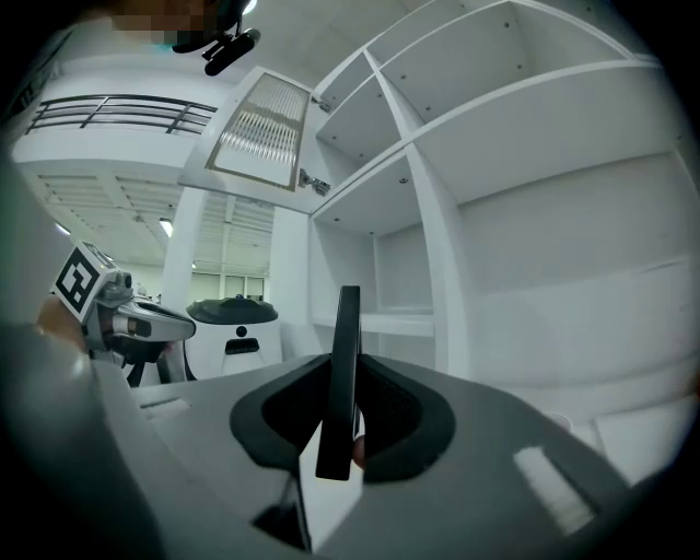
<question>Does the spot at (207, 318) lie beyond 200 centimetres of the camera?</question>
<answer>No</answer>
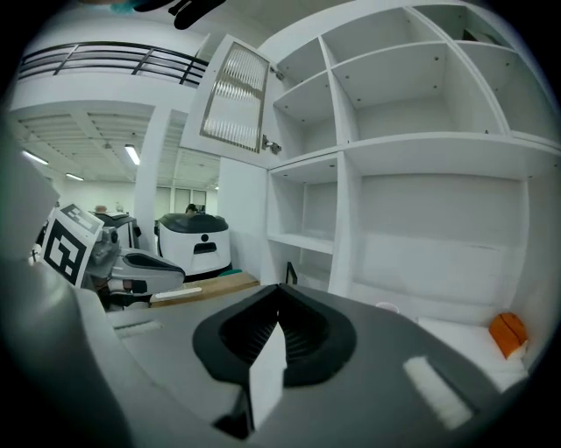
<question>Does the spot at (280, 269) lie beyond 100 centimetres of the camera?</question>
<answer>No</answer>
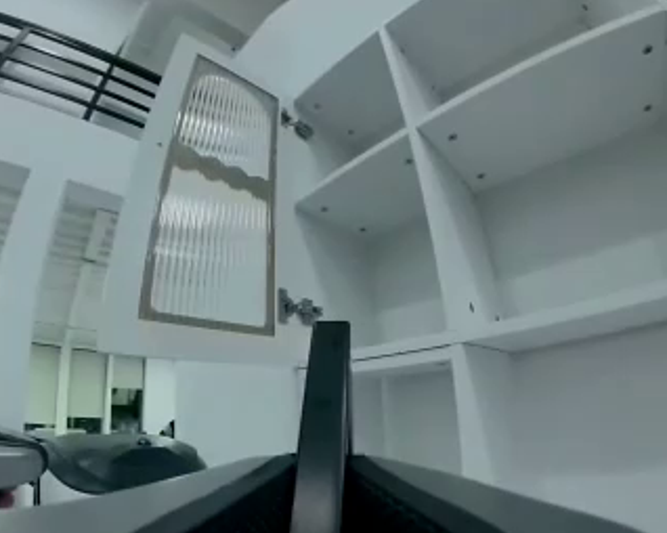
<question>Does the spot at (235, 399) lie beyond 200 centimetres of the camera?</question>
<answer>No</answer>
